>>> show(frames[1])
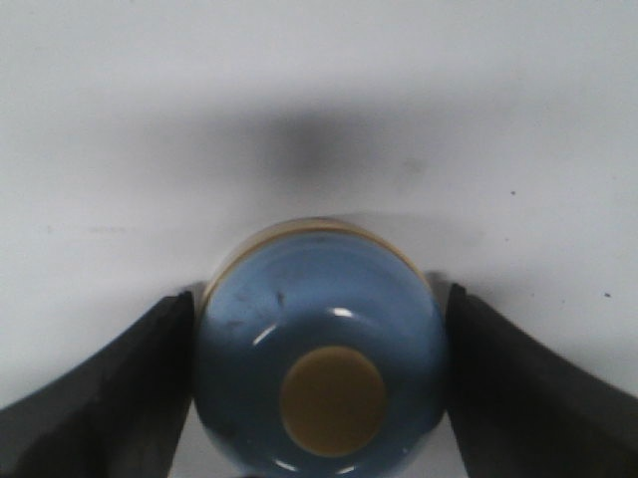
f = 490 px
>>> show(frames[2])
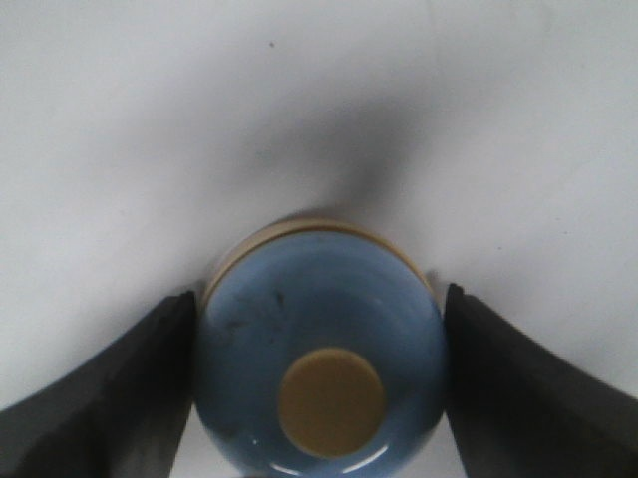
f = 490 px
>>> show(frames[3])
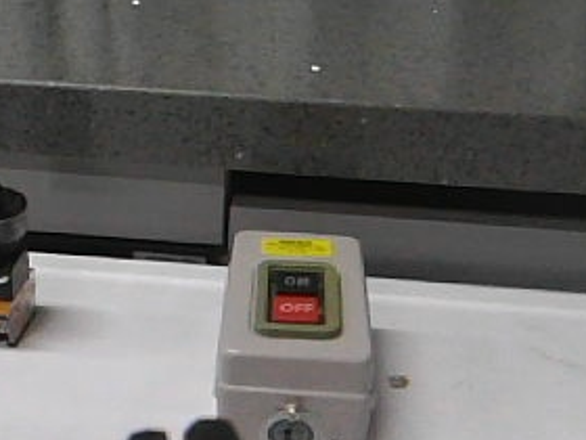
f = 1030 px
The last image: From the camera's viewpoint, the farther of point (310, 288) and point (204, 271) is point (204, 271).
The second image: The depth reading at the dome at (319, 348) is 3.6 inches.
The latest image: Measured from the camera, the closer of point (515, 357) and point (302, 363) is point (302, 363).
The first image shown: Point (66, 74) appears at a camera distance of 5.0 inches.
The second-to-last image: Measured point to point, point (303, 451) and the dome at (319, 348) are 0.7 inches apart.
